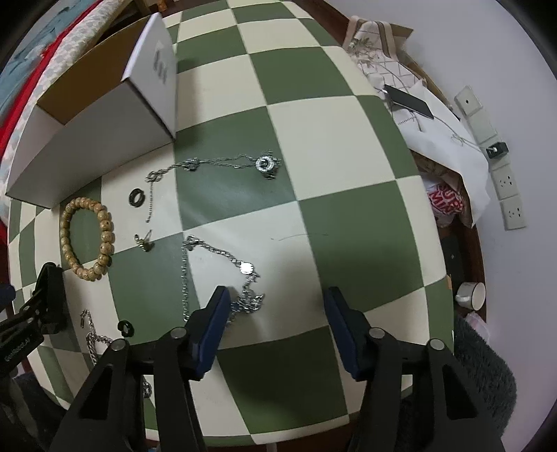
point x=333, y=312 depth value ... 0.101 metres.
point x=306, y=119 depth value ... 0.136 metres.
point x=141, y=314 depth value ... 0.120 metres.
